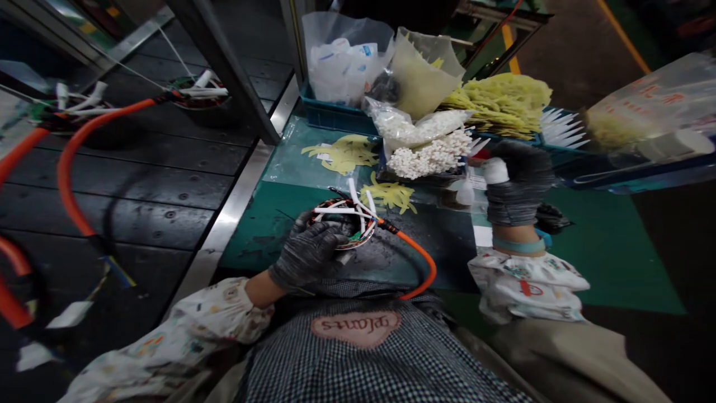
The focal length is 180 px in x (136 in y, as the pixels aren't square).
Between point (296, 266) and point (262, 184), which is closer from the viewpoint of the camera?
point (296, 266)

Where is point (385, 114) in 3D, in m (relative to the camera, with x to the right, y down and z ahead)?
(0.048, -0.187, 0.282)

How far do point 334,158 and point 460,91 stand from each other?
33.8cm

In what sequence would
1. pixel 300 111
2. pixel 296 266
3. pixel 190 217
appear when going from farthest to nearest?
pixel 300 111, pixel 190 217, pixel 296 266

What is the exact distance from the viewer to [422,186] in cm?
42.7

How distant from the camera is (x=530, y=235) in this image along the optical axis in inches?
9.35

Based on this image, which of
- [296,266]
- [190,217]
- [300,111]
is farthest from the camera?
[300,111]

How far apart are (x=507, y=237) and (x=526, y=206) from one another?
0.061 m

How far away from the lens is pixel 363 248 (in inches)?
14.09

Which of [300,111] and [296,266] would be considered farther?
[300,111]

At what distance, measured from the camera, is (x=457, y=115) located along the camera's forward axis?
0.966 feet

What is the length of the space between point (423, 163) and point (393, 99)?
0.670 ft

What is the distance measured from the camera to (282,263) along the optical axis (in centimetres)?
26.8

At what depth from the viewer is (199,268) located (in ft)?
1.045

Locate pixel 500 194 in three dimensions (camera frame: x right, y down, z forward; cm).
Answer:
(18.9, -1.4, 22.9)

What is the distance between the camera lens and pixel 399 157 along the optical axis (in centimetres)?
29.9

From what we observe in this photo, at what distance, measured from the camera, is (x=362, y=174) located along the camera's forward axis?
42.0cm

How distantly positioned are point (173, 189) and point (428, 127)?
0.515m

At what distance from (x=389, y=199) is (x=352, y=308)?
284 mm

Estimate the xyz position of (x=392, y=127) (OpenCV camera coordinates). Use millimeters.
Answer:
(61, -162, 286)

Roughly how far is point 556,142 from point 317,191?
0.618 m

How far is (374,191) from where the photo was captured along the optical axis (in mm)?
403

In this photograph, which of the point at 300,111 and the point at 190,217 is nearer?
the point at 190,217
